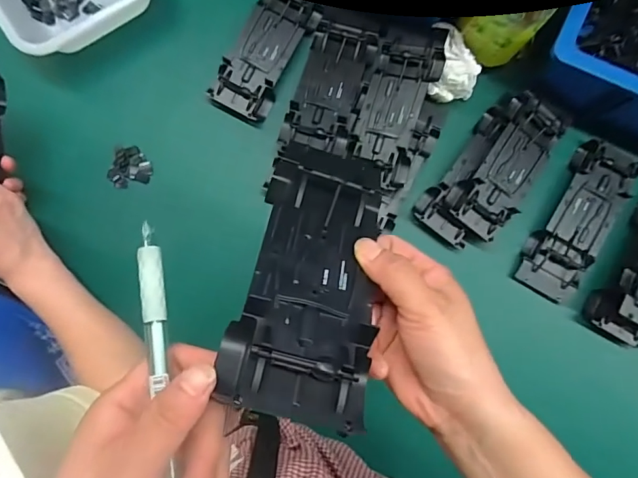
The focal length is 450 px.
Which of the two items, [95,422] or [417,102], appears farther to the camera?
[417,102]

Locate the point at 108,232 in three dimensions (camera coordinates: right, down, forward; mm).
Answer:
(-253, -7, 545)

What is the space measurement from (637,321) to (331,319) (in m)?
0.436

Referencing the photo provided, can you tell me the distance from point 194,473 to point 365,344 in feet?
0.332

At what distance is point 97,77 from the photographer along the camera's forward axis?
1.831 ft

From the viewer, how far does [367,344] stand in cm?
23.7

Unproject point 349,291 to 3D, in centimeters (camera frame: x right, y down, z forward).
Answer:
(1.7, 2.9, 25.6)

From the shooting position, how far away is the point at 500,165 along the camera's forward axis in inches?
20.65

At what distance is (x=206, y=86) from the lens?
557 millimetres

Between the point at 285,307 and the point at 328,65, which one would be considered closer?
the point at 285,307

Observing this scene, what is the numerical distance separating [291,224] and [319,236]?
0.061 feet

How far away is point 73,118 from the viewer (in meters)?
0.551

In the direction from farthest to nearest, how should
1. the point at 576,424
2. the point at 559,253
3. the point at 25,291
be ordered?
1. the point at 576,424
2. the point at 559,253
3. the point at 25,291

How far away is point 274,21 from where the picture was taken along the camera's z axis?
1.818 feet

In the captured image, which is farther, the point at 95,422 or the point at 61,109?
the point at 61,109

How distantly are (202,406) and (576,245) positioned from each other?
0.500m

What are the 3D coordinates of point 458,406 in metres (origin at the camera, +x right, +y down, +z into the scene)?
(0.076, 0.091, 0.246)

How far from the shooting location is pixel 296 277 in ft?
0.818

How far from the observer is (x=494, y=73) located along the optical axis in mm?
555

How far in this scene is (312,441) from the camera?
446 millimetres

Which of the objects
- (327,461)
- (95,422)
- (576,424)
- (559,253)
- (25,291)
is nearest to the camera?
(95,422)

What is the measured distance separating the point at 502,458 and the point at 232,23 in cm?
53.0

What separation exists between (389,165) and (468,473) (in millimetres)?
331
